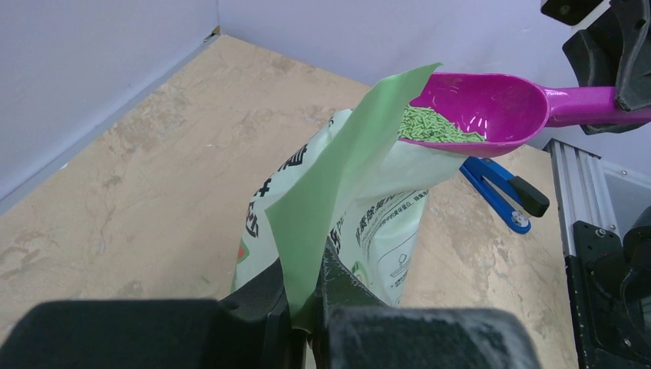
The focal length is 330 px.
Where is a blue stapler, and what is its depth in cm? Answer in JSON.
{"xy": [494, 181], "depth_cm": 51.3}
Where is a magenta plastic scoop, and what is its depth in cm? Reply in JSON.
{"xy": [496, 105], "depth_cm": 24.0}
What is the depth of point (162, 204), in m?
0.425
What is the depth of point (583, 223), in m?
0.524
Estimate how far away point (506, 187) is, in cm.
49.9
